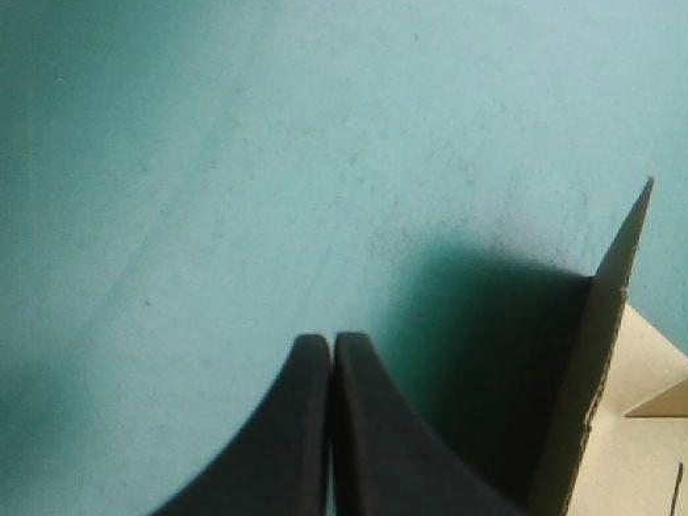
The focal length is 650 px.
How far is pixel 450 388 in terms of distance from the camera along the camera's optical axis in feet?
1.039

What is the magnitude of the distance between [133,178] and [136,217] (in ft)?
0.051

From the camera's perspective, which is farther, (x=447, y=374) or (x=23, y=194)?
(x=447, y=374)

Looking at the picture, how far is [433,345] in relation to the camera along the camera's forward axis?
1.035ft

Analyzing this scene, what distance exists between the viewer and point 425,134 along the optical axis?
33.4 cm

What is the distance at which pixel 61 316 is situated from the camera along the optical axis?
0.750 ft

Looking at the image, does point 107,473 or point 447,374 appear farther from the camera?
point 447,374

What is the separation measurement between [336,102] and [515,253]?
0.130 m

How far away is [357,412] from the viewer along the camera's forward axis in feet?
0.295

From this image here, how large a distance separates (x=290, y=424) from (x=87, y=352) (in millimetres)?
168

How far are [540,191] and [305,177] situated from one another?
0.155 m

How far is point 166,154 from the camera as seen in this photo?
0.844ft

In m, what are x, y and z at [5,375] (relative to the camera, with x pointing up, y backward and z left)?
(-0.038, -0.217, 0.111)

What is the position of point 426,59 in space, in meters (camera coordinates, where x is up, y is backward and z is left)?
(0.106, -0.344, -0.044)

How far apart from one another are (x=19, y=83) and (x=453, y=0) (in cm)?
23.7

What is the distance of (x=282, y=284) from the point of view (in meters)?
0.277

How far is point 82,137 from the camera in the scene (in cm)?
24.1

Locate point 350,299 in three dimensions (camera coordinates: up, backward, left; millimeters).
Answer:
(-19, -294, -3)

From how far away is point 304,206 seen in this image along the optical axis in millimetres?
289

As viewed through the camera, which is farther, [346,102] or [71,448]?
[346,102]
